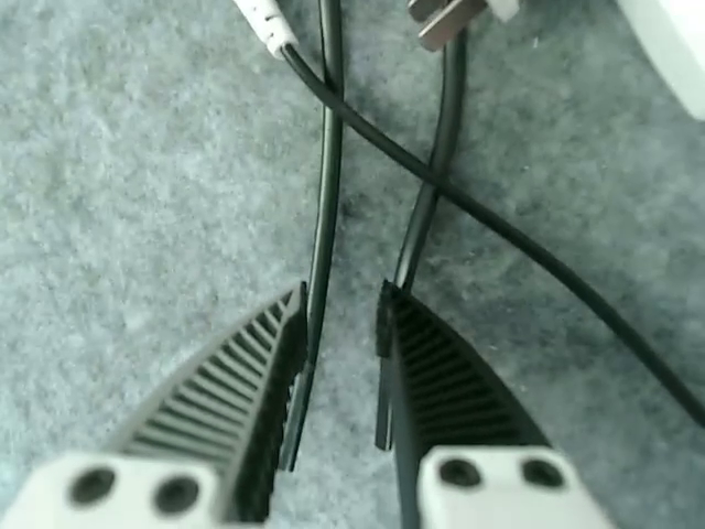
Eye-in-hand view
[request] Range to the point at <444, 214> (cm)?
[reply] The camera is 12.6 cm from the point at <444, 214>.
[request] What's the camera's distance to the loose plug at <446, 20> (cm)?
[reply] Roughly 11.6 cm from the viewpoint.
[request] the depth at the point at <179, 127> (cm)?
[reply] 14.2 cm.
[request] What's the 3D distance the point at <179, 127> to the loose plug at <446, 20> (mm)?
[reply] roughly 77 mm
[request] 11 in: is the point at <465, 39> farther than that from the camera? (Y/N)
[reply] N.
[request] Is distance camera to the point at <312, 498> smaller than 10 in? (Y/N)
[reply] Y.
